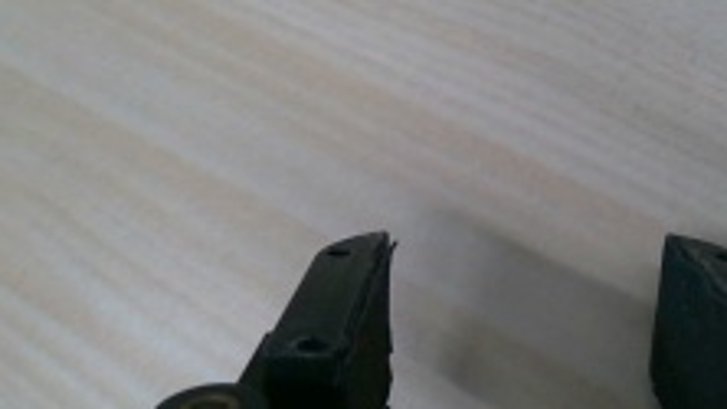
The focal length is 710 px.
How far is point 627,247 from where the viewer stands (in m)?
0.11

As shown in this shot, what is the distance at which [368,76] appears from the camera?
130 millimetres

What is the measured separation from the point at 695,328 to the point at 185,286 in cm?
9.4

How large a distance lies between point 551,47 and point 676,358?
5.8 centimetres

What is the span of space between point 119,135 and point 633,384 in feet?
0.35

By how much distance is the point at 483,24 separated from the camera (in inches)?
4.84

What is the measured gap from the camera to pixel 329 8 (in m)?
0.14

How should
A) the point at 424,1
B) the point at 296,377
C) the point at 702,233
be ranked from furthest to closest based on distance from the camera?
the point at 424,1, the point at 702,233, the point at 296,377

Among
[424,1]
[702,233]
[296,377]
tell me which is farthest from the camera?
[424,1]

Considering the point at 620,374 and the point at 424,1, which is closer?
the point at 620,374

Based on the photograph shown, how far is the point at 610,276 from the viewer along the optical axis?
0.11 m

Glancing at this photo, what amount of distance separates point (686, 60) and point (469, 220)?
43mm

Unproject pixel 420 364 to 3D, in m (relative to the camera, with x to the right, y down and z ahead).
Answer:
(0.010, 0.027, 0.118)

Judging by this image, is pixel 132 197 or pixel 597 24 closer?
pixel 597 24

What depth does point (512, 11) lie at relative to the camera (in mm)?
121

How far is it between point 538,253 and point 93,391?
90mm

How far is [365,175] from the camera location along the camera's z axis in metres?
0.13

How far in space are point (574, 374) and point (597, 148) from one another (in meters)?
0.04

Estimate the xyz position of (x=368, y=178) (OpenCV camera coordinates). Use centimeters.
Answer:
(0.1, -0.5, 12.7)

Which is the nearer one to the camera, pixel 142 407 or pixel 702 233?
pixel 702 233

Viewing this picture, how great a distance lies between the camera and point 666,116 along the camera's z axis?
0.11m

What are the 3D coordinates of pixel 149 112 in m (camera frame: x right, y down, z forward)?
(-0.041, -0.018, 0.147)

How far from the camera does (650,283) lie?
0.347 ft
